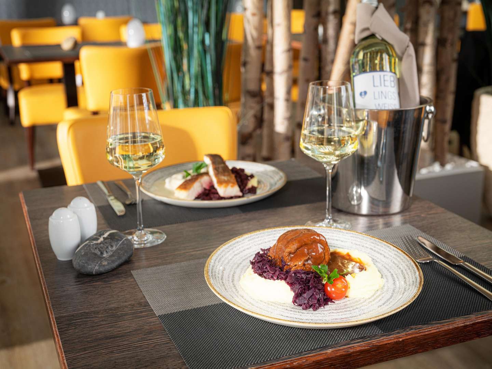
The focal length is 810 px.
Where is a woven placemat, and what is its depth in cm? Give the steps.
Location: (168, 213)
Opposite edges: (101, 213), (324, 186)
Span in pixels = sqrt((324 - 101)^2 + (213 - 186)^2) = 225 px
Physical span: about 39.7 cm
Distance = focal length * physical span / span in pixels = 810 * 39.7 / 225 = 142.9 cm
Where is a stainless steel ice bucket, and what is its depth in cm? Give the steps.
Location: (383, 161)
Opposite edges: (353, 212), (420, 96)
Span in pixels = sqrt((420 - 353)^2 + (212 - 96)^2) = 134 px
Physical span: about 22.4 cm
Distance = focal length * physical span / span in pixels = 810 * 22.4 / 134 = 135.4 cm
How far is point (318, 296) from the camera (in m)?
1.054
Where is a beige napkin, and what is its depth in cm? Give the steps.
Location: (399, 43)
Opposite edges: (366, 4), (419, 104)
Span in pixels = sqrt((419 - 366)^2 + (104 - 4)^2) = 113 px
Physical span: about 19.1 cm
Distance = focal length * physical span / span in pixels = 810 * 19.1 / 113 = 136.9 cm
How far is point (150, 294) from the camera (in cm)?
111.9
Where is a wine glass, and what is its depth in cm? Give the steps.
Location: (135, 148)
Opposite edges: (129, 89), (145, 247)
Span in pixels = sqrt((145 - 129)^2 + (247 - 89)^2) = 159 px
Physical span: about 24.3 cm
Distance = focal length * physical span / span in pixels = 810 * 24.3 / 159 = 123.8 cm
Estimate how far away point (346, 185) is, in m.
1.374
